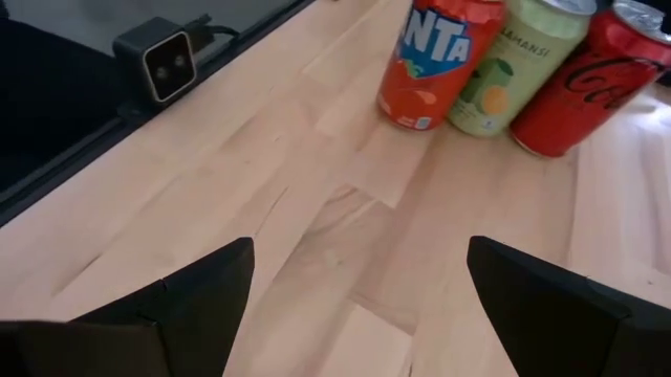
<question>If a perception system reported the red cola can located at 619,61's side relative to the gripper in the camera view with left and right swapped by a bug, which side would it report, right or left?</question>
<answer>Left.</answer>
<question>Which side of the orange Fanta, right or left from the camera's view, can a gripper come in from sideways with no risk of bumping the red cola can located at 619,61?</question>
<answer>Left.</answer>
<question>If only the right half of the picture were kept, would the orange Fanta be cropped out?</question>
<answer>No.</answer>
